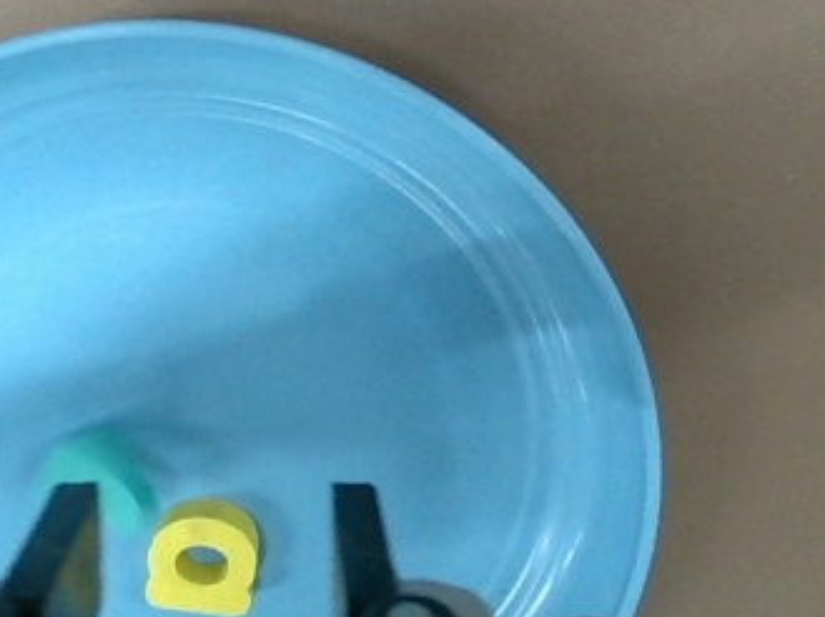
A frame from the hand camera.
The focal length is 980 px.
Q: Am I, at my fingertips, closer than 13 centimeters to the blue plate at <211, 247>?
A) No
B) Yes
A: B
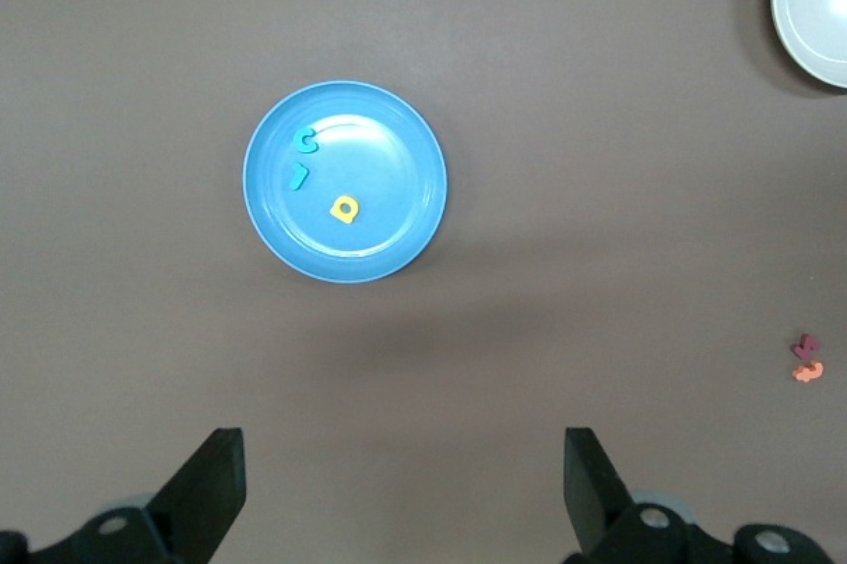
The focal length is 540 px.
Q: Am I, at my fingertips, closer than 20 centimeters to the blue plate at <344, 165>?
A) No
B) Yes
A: A
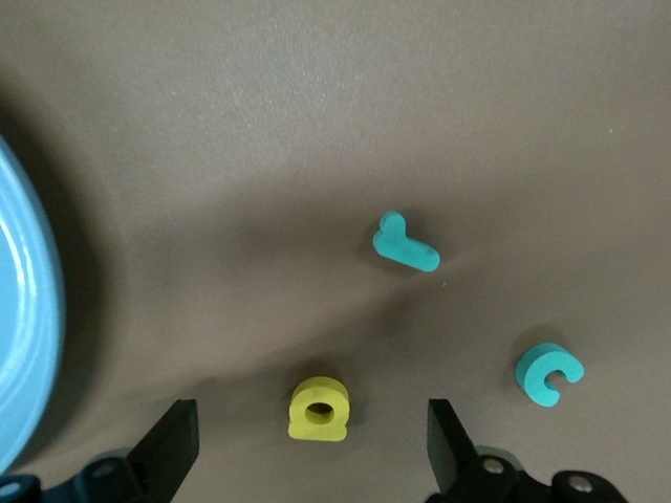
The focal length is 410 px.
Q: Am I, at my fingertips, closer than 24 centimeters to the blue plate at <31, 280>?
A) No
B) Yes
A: B
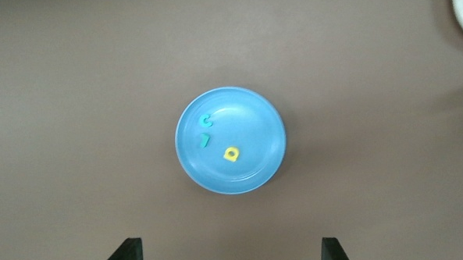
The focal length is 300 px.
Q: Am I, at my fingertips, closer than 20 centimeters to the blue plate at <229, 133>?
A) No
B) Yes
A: A
